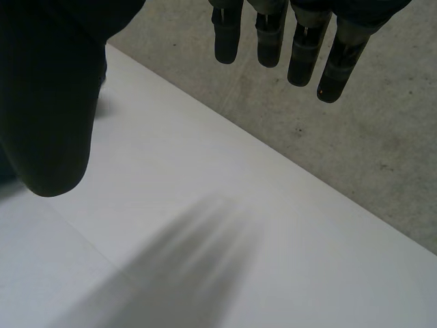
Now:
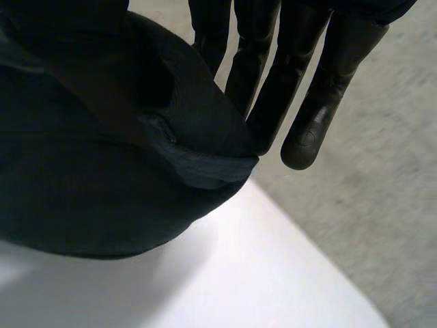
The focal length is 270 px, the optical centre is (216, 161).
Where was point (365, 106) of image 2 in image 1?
[390, 73]
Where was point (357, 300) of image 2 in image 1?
[419, 252]
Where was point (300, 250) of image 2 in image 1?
[355, 217]
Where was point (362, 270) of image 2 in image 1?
[420, 225]
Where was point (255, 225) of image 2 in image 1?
[308, 203]
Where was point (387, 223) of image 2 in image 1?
[435, 177]
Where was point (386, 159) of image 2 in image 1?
[421, 118]
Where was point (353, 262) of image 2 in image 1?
[408, 218]
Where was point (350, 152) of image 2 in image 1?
[384, 119]
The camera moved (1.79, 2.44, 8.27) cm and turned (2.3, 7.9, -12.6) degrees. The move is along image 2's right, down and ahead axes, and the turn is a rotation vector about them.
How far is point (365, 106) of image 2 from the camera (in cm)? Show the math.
Match in image 1: (390, 73)
Lens distortion: small
Without the rotation = (390, 73) rotated by (-2.3, -7.9, 12.6) degrees = (352, 124)
Shift in y = 124 - 106 = 18 px
Pixels from centre = 124 - 161 = -37 px
Depth = (focal length × move down - pixels from centre × move ahead) / shift = (270 × 2.44 - (-37) × 8.27) / 18 = (658.8 - (-305.99)) / 18 = 964.79 / 18 = 53.6 cm
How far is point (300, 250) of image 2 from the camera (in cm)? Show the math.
Match in image 1: (355, 217)
Lens distortion: small
Without the rotation = (355, 217) rotated by (-2.3, -7.9, 12.6) degrees = (297, 249)
Shift in x = 297 - 300 = -3 px, too small to triangulate
Estimated depth ≈ 55.1 cm
